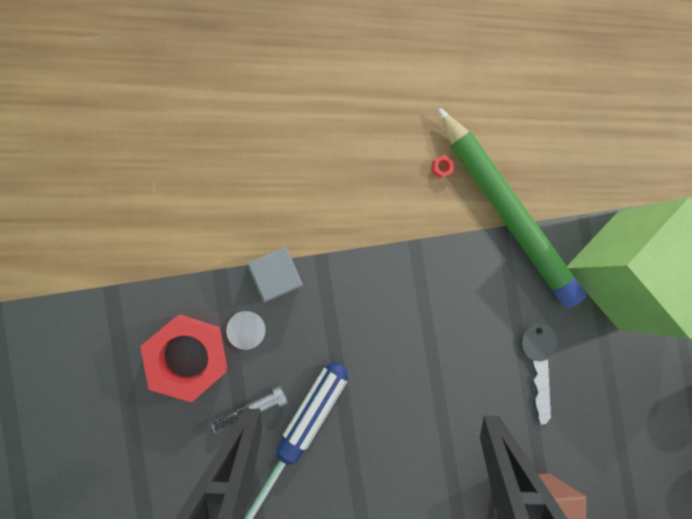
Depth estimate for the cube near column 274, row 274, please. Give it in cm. 22.9 cm
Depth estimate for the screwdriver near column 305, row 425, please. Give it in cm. 23.5 cm
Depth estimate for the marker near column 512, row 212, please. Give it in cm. 26.0 cm
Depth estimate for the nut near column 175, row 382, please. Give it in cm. 22.3 cm
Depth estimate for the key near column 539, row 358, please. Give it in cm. 26.8 cm
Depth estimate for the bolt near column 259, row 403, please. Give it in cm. 23.7 cm
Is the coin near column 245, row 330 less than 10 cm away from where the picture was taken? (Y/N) N
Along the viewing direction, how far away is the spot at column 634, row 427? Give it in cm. 28.1 cm
